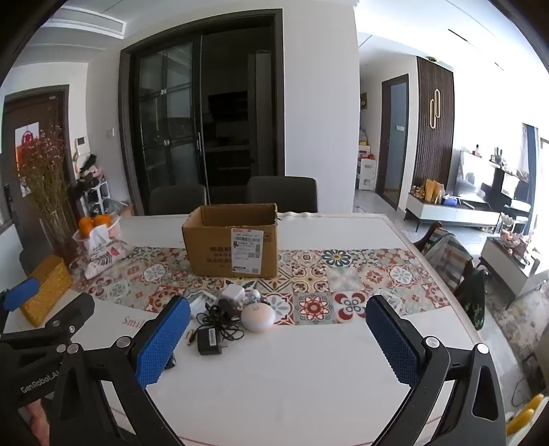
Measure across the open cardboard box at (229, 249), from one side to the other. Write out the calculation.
True size ≈ 20.7 cm
Edge pixels: (229, 204), (230, 277)
Size in pixels = sqrt((230 - 229)^2 + (277 - 204)^2) = 73 px
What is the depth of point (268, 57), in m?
1.345
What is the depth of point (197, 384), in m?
0.290
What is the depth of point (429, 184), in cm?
207.8
